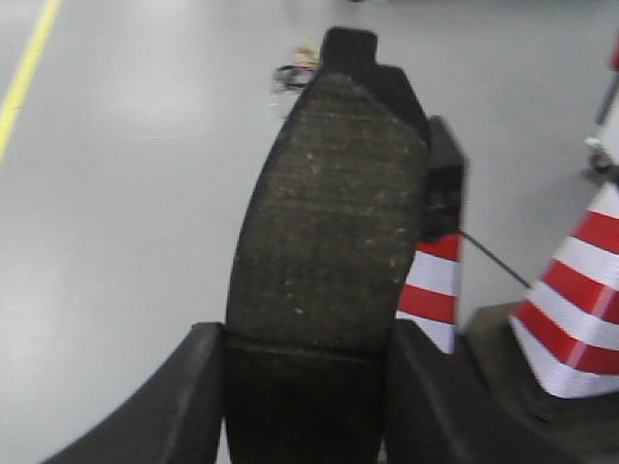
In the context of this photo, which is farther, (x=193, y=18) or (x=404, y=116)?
(x=193, y=18)

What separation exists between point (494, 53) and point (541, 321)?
59.57 inches

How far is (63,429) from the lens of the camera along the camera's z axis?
119.4 cm

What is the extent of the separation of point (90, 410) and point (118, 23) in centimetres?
187.9

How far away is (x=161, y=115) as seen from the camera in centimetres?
201.7

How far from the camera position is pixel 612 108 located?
1.675 meters

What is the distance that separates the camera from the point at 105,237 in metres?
1.585

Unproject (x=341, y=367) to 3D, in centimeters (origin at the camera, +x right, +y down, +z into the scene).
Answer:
(0.6, 2.8, 12.0)

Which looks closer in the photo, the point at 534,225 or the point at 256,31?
the point at 534,225

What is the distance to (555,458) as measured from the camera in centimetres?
8.1

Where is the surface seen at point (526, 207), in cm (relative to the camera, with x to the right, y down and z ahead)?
(62.2, -7.0, 169.4)

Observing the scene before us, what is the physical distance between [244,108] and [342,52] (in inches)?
78.42

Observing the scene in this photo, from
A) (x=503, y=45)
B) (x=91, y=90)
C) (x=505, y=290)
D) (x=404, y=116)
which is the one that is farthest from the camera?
(x=503, y=45)

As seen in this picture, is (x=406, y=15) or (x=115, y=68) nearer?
(x=115, y=68)

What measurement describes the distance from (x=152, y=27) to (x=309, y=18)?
687mm

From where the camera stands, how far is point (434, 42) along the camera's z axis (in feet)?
7.989

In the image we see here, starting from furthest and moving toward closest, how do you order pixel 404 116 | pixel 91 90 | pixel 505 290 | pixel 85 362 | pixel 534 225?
1. pixel 91 90
2. pixel 534 225
3. pixel 505 290
4. pixel 85 362
5. pixel 404 116

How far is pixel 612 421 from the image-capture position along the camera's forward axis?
1.193m

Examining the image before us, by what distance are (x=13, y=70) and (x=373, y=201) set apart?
2.493m

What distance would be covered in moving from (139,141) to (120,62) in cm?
56.6

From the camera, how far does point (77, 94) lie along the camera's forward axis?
2.116m

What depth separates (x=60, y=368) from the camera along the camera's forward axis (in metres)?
1.294

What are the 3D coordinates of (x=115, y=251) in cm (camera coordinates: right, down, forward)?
(-51.5, 5.2, 155.0)
